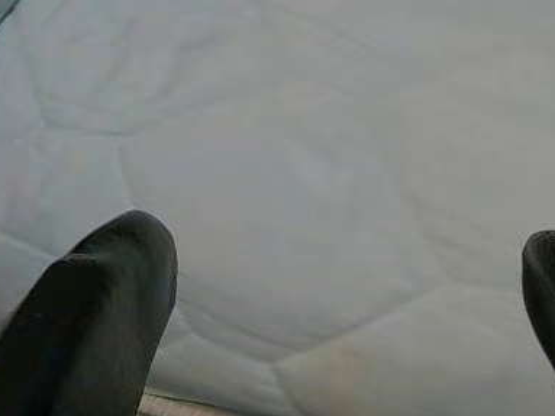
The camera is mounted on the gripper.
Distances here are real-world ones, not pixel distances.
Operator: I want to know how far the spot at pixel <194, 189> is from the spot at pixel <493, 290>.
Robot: 13.3 cm
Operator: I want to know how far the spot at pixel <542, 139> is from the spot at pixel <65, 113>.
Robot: 21.7 cm
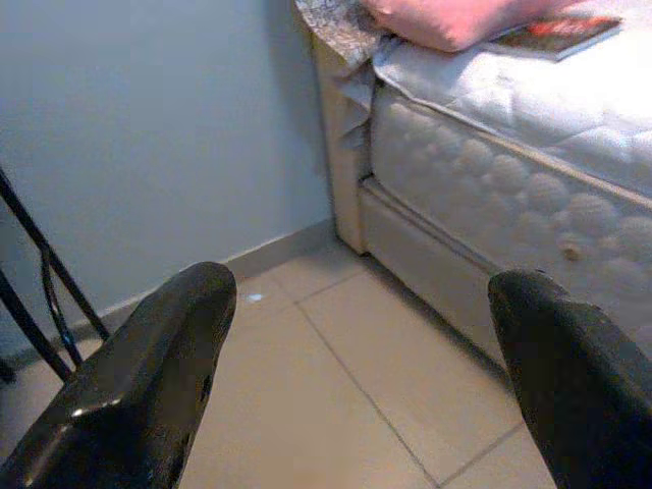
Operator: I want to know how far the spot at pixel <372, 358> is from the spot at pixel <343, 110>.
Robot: 55.7 cm
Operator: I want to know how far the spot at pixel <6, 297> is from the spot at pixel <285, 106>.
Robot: 68.5 cm
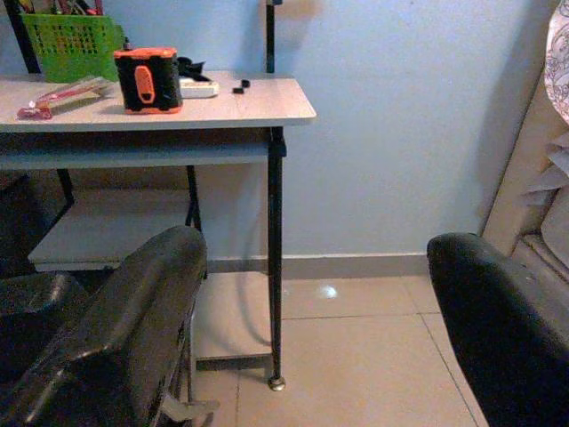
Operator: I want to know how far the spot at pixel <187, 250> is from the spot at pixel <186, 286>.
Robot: 0.8 cm
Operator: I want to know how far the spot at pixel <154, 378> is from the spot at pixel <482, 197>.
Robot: 123.5 cm
